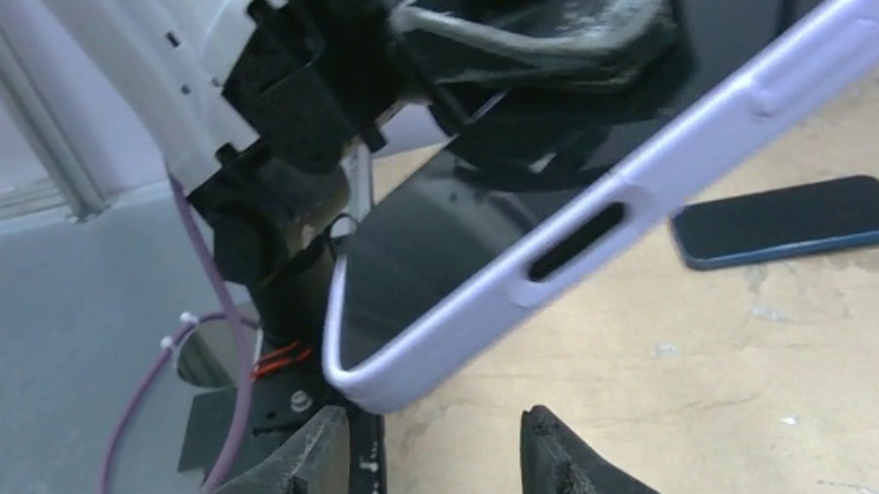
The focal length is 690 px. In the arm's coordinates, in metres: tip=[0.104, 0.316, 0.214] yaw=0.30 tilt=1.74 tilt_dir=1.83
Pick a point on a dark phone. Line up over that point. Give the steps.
Dark phone: at (843, 213)
Going straight down, the gripper lands at: (434, 418)
Error right in the picture ≈ 0.243 m
Error up in the picture ≈ 0.309 m
Picture right, in the arm's axes = (cos(yaw), sin(yaw)) = (cos(0.30), sin(0.30)) = (0.955, 0.296)
Picture up, in the arm's axes = (-sin(yaw), cos(yaw)) = (-0.296, 0.955)
Move = error right × picture right + error up × picture up = 0.243 × (0.955, 0.296) + 0.309 × (-0.296, 0.955) = (0.141, 0.367) m
New position = tip + move = (0.104, 0.316) + (0.141, 0.367) = (0.245, 0.683) m
Distance to move = √(0.141² + 0.367²) = 0.393 m
Lined up before moving (within 0.02 m)? 0.393 ≥ 0.02, so no
